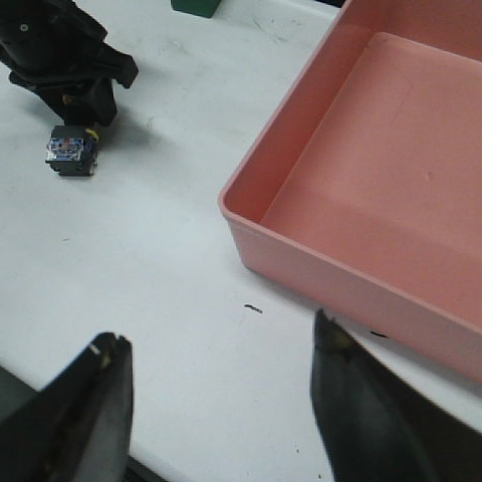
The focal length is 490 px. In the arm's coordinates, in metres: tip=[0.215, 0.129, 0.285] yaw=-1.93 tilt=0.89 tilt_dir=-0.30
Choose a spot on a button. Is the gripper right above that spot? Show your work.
Button: at (72, 148)
Going straight down, the gripper lands at: (252, 466)
Offset right in the image ~ -0.147 m
Offset up in the image ~ 0.263 m
Image right, in the arm's axes = (cos(yaw), sin(yaw)) = (cos(-1.93), sin(-1.93)) = (-0.352, -0.936)
Image up, in the arm's axes = (-sin(yaw), cos(yaw)) = (0.936, -0.352)
Move = offset right * image right + offset up * image up = -0.147 * (-0.352, -0.936) + 0.263 * (0.936, -0.352) = (0.298, 0.045) m
Target = tip + move = (0.215, 0.129) + (0.298, 0.045) = (0.513, 0.174) m
Distance to move = sqrt(0.298**2 + 0.045**2) = 0.301 m
Lined up (within 0.02 m)? 0.301 >= 0.02, so no
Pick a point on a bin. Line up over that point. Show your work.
Bin: at (292, 252)
Going straight down, the gripper lands at: (252, 466)
Offset right in the image ~ 0.036 m
Offset up in the image ~ 0.116 m
Image right, in the arm's axes = (cos(yaw), sin(yaw)) = (cos(-1.93), sin(-1.93)) = (-0.352, -0.936)
Image up, in the arm's axes = (-sin(yaw), cos(yaw)) = (0.936, -0.352)
Move = offset right * image right + offset up * image up = 0.036 * (-0.352, -0.936) + 0.116 * (0.936, -0.352) = (0.096, -0.075) m
Target = tip + move = (0.215, 0.129) + (0.096, -0.075) = (0.311, 0.054) m
Distance to move = sqrt(0.096**2 + (-0.075)**2) = 0.122 m
Already lined up (within 0.02 m)? 0.122 >= 0.02, so no
